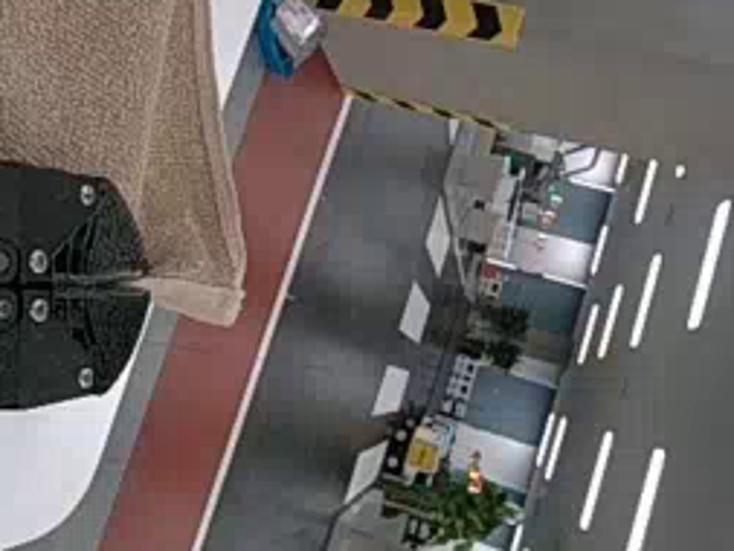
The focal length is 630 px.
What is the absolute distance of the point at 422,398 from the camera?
10.786 metres

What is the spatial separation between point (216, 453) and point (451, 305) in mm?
8580

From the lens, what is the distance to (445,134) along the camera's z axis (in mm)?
6060

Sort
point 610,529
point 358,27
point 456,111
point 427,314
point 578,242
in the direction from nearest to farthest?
1. point 358,27
2. point 456,111
3. point 610,529
4. point 427,314
5. point 578,242

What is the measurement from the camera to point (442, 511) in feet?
27.037

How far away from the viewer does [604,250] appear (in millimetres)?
12651

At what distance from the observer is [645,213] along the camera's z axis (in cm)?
993.9

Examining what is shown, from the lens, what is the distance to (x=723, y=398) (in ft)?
15.238

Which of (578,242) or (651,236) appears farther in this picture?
(578,242)

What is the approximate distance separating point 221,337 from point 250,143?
0.769 metres

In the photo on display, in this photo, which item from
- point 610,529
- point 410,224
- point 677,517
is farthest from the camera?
point 610,529

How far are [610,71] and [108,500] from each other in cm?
215.4

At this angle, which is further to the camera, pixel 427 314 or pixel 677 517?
pixel 427 314

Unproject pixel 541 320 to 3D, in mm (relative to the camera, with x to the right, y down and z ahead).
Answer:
(3980, 1033, 14468)

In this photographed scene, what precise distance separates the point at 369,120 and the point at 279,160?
1187 mm

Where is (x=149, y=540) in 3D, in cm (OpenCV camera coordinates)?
(-82.4, 100.6, 235.5)

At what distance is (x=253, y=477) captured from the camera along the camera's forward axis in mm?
3379

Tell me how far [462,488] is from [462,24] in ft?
25.645

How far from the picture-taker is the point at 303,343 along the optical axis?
11.676 feet

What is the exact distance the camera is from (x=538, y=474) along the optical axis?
43.603ft

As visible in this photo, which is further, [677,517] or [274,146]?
[677,517]

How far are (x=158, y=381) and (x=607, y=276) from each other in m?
11.268

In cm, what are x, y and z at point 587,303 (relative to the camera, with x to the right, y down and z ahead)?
(475.3, 59.7, 1363.1)
